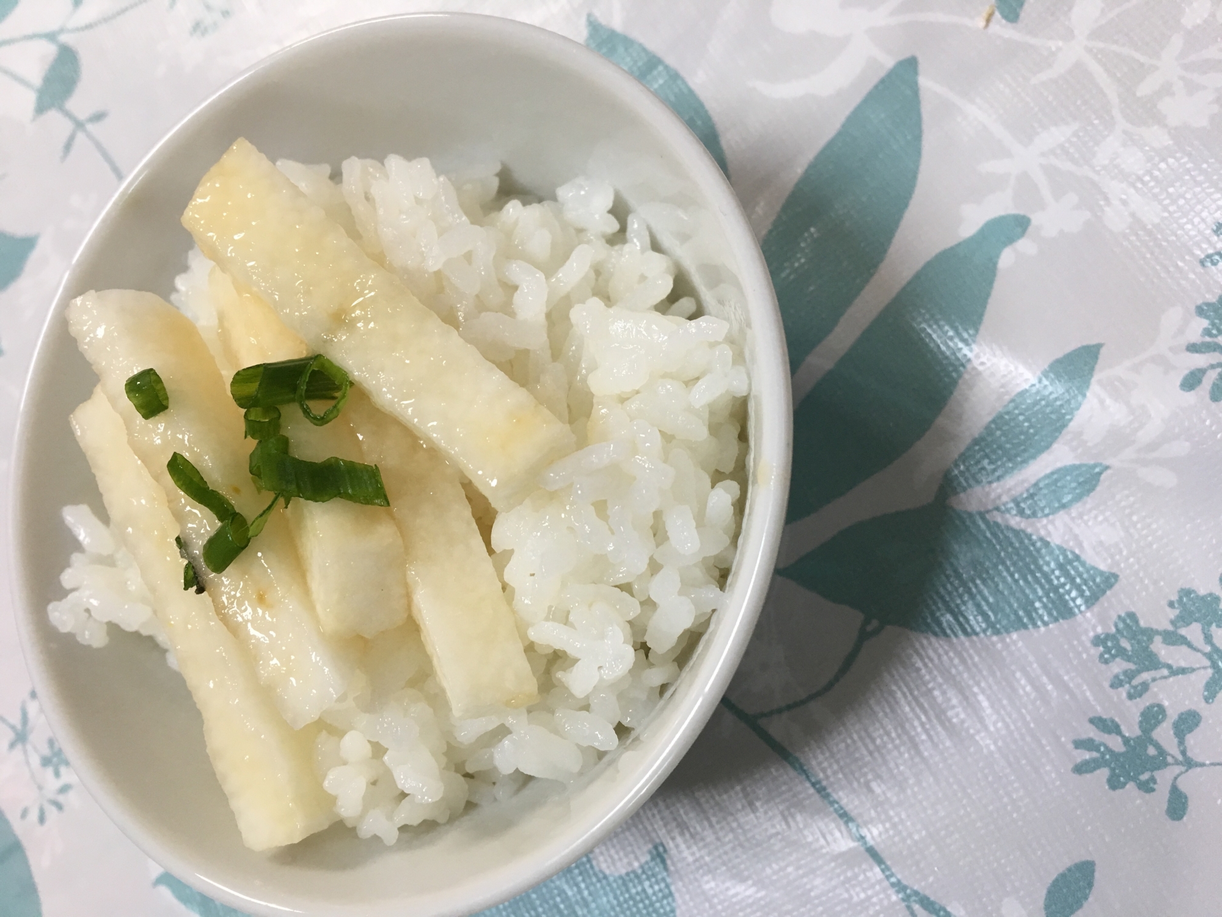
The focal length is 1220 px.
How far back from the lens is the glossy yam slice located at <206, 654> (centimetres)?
About 16.3 cm.
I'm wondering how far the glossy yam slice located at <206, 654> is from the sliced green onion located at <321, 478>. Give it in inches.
Close to 1.2 in.
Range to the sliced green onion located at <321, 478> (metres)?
Depth: 0.152 m.
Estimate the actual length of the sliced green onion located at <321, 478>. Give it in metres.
Estimated 0.017 m.
